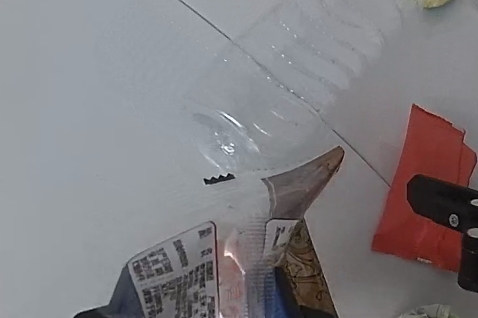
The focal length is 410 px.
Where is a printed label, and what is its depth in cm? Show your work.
Location: (173, 277)
Edges: (142, 313), (218, 310)
Size in pixels = √((218 - 142)² + (313 - 310)²) = 76 px
True size ≈ 2.2 cm
Depth = focal length × true size / size in pixels = 410 × 2.2 / 76 = 11.9 cm
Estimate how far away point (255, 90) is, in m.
0.221
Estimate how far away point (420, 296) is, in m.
0.182
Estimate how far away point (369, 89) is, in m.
0.224
